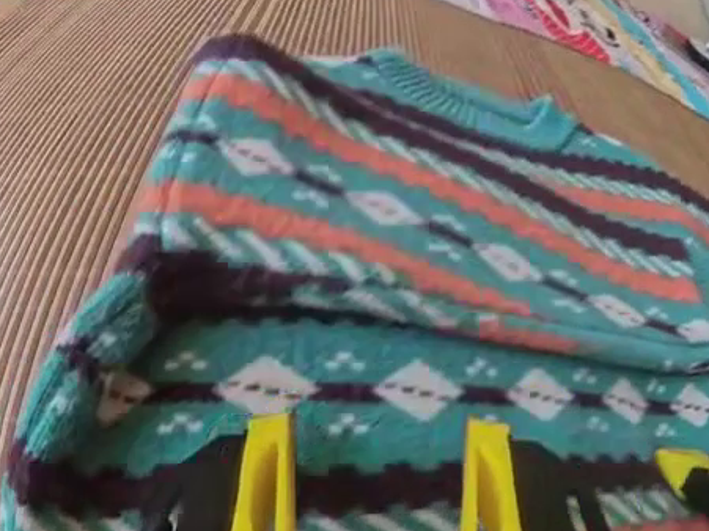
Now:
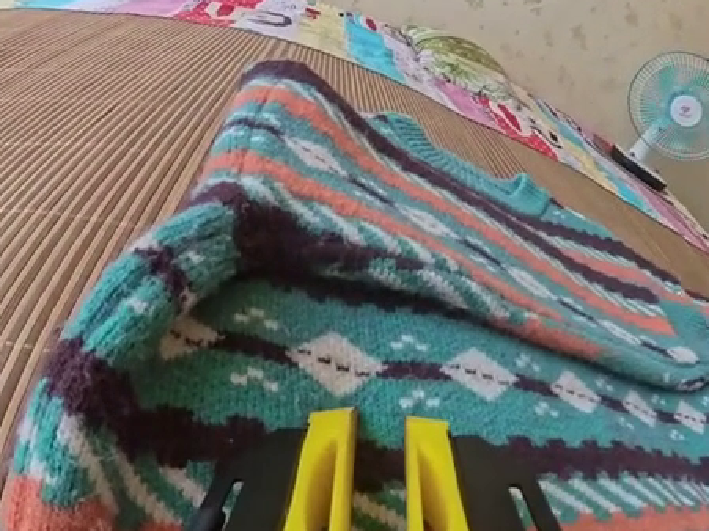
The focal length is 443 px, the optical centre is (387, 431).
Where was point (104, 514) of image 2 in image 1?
out of view
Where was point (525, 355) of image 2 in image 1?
[481, 359]
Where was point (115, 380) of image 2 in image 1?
[52, 469]
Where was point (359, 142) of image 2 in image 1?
[318, 114]
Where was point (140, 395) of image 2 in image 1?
[82, 465]
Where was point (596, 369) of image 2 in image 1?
[575, 361]
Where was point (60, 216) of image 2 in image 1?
[31, 254]
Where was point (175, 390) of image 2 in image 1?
[112, 451]
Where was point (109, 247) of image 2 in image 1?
[72, 284]
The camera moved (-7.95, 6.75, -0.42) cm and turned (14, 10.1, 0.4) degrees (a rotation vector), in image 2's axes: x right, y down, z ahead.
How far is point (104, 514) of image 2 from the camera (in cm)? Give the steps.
In image 1: out of view, so can't triangulate
Depth ≈ 11.2 cm
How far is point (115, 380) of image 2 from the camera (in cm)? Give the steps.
In image 1: (52, 469)
Lens distortion: too large to triangulate
Depth ≈ 12.7 cm
